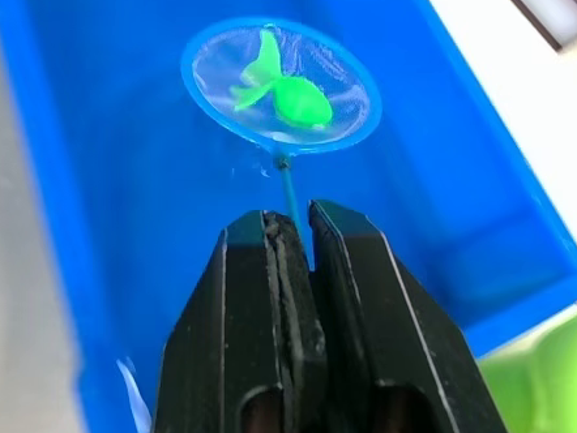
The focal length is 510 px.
Prompt: Along the optical axis, what's the offset from the point at (205, 287) to the point at (423, 35)?
Response: The point at (423, 35) is 17.3 centimetres farther back.

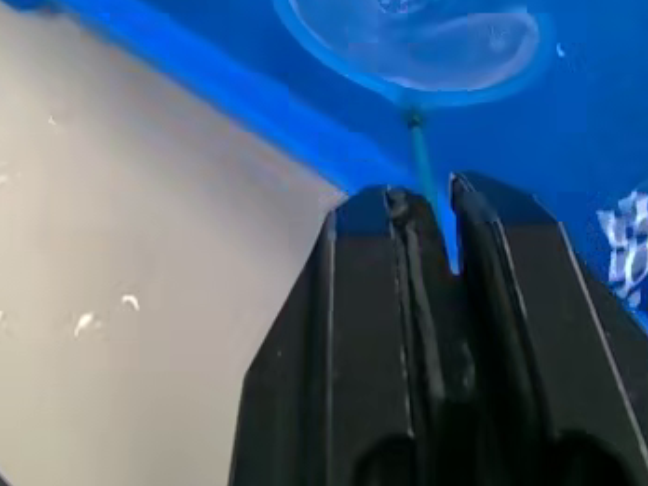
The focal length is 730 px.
Prompt: Along the optical axis, what's the offset from the point at (280, 377) to the point at (328, 174)?
Response: The point at (328, 174) is 7.8 centimetres farther back.

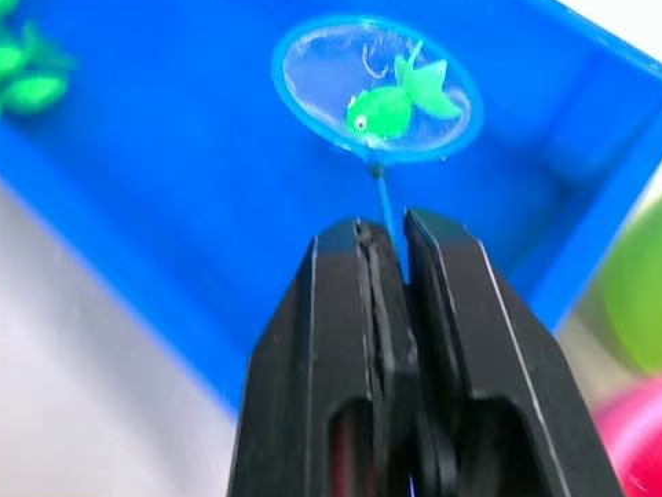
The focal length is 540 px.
Prompt: Along the optical axis, what's the offset from the point at (476, 108) to the point at (215, 84)?
Response: The point at (215, 84) is 5.0 centimetres farther back.

